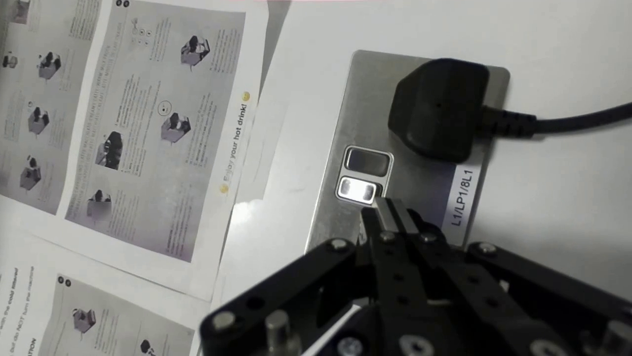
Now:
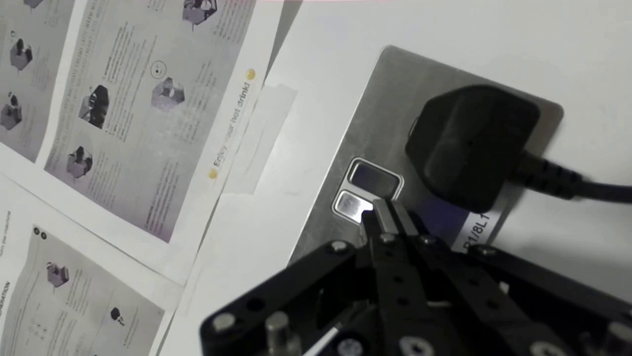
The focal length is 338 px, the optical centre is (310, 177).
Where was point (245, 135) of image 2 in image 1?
[248, 148]
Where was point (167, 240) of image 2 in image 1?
[188, 260]
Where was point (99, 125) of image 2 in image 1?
[115, 167]
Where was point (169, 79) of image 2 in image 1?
[175, 114]
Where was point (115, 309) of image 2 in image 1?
[145, 342]
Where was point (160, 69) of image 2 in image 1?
[166, 108]
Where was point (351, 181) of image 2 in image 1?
[348, 167]
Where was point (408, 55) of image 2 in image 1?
[374, 54]
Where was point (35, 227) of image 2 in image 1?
[59, 276]
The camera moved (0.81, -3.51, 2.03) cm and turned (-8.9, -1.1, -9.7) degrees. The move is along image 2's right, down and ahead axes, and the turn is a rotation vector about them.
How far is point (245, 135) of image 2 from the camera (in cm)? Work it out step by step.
In image 1: (248, 148)
Lens distortion: small
Without the rotation = (248, 148) rotated by (8.9, 1.1, 9.7) degrees = (263, 85)
Shift in y = 85 - 135 = -50 px
Pixels from centre = 85 - 177 = -92 px
Depth = (focal length * move down - pixels from centre * move ahead) / shift = (338 * (-3.51) - (-92) * 2.03) / (-50) = (-1186.38 - (-186.76)) / (-50) = -999.62 / (-50) = 20.0 cm
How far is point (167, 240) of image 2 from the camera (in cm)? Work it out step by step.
In image 1: (188, 260)
Lens distortion: small
Without the rotation = (188, 260) rotated by (8.9, 1.1, 9.7) degrees = (190, 185)
Shift in y = 185 - 240 = -55 px
Pixels from centre = 185 - 177 = 8 px
Depth = (focal length * move down - pixels from centre * move ahead) / shift = (338 * (-3.51) - 8 * 2.03) / (-55) = (-1186.38 - 16.24) / (-55) = -1202.62 / (-55) = 21.9 cm
